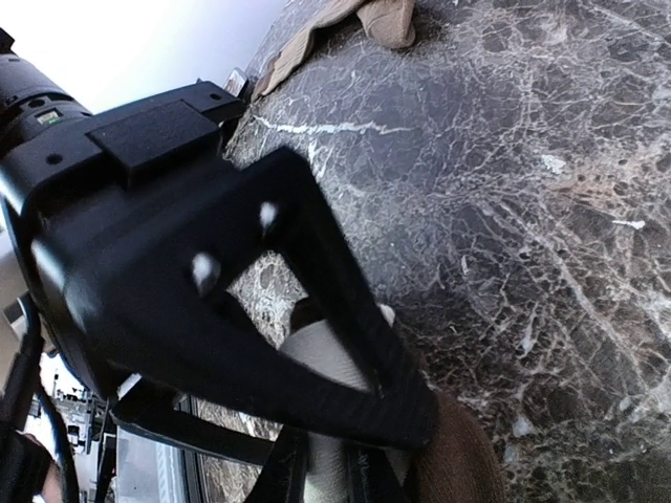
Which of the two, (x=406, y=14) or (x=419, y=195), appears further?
(x=406, y=14)

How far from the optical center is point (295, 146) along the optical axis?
24.4cm

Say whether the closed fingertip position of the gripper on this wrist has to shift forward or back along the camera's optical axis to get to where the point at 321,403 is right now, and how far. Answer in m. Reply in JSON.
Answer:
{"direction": "back", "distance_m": 0.029}

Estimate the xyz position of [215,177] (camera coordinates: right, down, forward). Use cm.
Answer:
(-2.3, -1.6, 7.2)

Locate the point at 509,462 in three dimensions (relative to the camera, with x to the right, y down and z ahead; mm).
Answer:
(45, 52, 70)

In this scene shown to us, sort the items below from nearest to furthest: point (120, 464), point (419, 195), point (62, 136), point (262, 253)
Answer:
point (62, 136), point (262, 253), point (419, 195), point (120, 464)

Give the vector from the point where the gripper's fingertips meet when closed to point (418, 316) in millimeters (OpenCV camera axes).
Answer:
(29, -31, 18)

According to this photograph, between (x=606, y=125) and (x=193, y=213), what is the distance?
0.342ft

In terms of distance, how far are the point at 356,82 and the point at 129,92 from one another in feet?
1.899

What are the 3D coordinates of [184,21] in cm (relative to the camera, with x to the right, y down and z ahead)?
(-25.7, -41.8, 52.4)

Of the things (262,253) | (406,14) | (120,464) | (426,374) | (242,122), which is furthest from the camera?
(120,464)

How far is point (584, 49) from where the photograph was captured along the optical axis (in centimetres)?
8.1

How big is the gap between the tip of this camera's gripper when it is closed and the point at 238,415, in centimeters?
11.7

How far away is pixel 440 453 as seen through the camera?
0.260 feet

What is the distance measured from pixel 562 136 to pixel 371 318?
7.5cm

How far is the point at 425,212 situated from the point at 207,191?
81 millimetres

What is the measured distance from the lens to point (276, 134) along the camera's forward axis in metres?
0.287

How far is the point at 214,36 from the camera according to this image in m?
0.557

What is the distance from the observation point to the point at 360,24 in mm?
225

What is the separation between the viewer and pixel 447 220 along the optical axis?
11.4 centimetres

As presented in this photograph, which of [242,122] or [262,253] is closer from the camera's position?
[262,253]

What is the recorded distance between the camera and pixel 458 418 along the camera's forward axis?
85mm

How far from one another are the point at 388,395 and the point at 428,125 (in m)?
0.106

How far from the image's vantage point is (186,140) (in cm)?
7.3

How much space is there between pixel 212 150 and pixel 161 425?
85 millimetres

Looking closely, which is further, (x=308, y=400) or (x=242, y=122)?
(x=242, y=122)

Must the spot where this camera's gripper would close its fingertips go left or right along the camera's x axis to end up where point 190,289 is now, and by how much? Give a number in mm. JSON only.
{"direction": "left", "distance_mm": 23}
